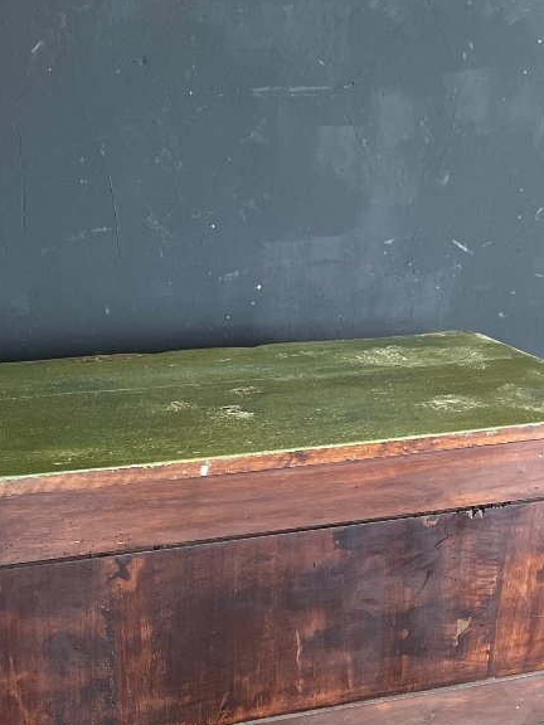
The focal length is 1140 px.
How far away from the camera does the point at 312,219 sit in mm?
2082

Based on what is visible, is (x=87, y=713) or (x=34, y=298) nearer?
(x=87, y=713)

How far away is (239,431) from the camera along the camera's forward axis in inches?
56.9

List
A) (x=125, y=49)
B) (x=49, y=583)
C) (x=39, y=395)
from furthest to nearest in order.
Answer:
(x=125, y=49)
(x=39, y=395)
(x=49, y=583)

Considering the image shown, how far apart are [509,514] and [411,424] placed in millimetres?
196

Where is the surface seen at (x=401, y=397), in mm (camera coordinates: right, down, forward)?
(181, 50, 1616)

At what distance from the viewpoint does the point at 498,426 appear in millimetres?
1486

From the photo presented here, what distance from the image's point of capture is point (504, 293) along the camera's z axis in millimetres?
2285

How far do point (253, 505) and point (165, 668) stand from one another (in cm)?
24

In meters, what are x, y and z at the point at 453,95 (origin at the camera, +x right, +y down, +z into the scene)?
(0.32, -0.47, 2.14)

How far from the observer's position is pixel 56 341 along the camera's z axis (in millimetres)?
1944

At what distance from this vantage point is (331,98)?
2.04 m

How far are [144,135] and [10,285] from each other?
327 mm

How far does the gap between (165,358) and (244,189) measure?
368 mm

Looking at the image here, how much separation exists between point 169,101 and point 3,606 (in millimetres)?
951

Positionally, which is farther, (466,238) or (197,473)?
(466,238)

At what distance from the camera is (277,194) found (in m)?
2.04

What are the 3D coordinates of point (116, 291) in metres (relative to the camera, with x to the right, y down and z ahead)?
(-0.26, -0.12, 1.97)

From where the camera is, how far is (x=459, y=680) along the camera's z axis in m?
1.60

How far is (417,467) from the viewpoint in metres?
1.47

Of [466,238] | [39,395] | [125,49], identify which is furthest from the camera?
[466,238]

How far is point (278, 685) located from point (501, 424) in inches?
17.8

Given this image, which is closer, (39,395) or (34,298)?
(39,395)
